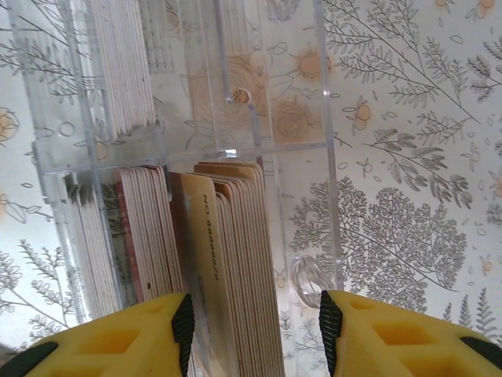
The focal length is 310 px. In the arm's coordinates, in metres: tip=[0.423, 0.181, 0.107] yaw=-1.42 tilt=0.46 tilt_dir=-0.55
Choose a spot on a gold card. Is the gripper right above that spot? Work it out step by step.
Gold card: pixel (200, 259)
Spot straight below the gripper: (255, 302)
Offset right in the image ~ -0.014 m
Offset up in the image ~ 0.011 m
Image right, in the arm's axes = (cos(yaw), sin(yaw)) = (cos(-1.42), sin(-1.42)) = (0.150, -0.989)
Image up, in the arm's axes = (-sin(yaw), cos(yaw)) = (0.989, 0.150)
Move = offset right * image right + offset up * image up = -0.014 * (0.150, -0.989) + 0.011 * (0.989, 0.150) = (0.009, 0.015) m
Goal = tip + move = (0.423, 0.181) + (0.009, 0.015) = (0.432, 0.196) m
Length of the move = sqrt(0.009**2 + 0.015**2) = 0.017 m
Lined up (within 0.02 m)? 0.017 < 0.02, so yes
